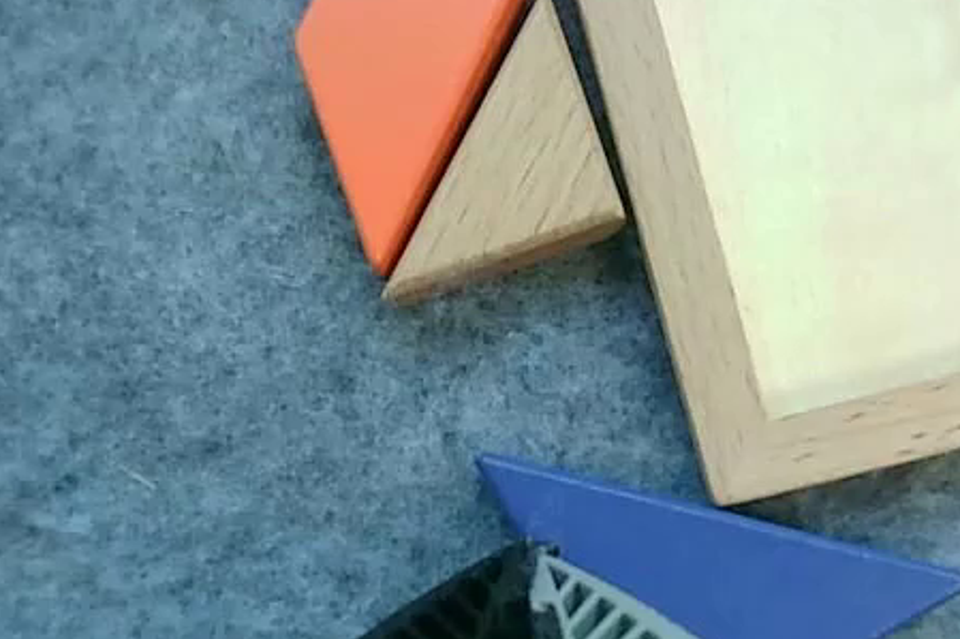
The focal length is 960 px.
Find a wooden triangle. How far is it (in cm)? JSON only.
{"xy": [522, 195], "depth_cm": 12.7}
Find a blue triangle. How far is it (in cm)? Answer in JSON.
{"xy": [785, 601], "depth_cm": 12.0}
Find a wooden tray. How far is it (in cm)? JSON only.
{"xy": [937, 152], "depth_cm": 13.1}
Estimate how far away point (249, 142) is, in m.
0.139
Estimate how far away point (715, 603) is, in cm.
12.1
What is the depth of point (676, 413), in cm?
13.2
